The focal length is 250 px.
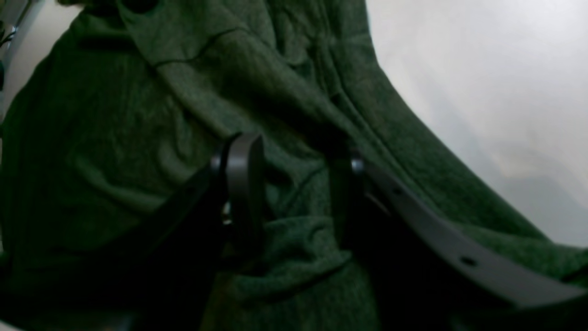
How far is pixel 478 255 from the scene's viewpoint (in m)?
0.054

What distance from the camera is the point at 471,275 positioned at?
4.9 centimetres

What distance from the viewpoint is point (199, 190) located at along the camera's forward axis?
0.080 metres

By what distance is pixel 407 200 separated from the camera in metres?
0.074

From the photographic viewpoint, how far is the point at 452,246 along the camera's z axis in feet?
0.187

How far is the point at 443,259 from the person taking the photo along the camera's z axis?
0.177ft

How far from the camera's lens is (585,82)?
94 millimetres

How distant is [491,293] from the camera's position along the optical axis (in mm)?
44

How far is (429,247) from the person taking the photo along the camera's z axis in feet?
0.191
